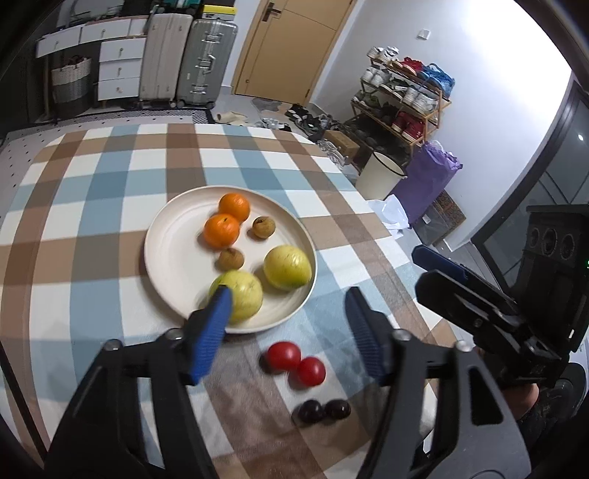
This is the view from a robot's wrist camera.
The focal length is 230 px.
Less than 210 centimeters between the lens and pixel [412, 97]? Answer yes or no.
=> yes
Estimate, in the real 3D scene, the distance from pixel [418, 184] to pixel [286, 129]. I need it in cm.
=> 91.3
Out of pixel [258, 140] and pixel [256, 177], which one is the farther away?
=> pixel [258, 140]
